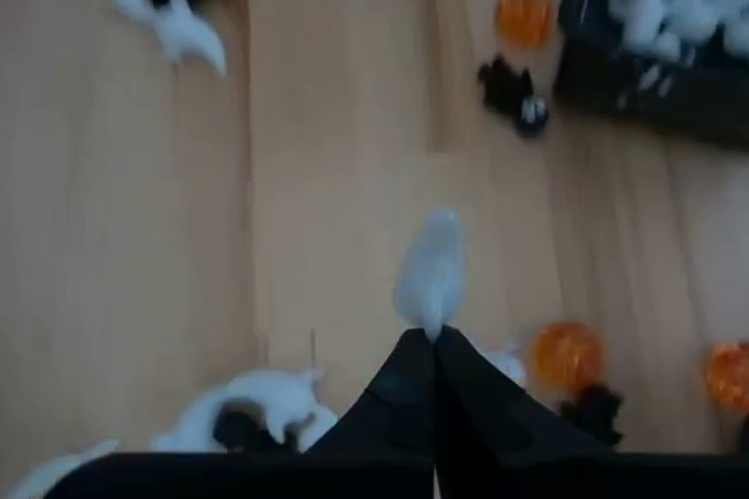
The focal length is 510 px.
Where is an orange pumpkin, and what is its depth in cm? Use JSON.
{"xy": [745, 375], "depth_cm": 17.6}
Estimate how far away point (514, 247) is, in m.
0.190
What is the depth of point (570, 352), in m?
0.176
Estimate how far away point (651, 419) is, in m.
0.176
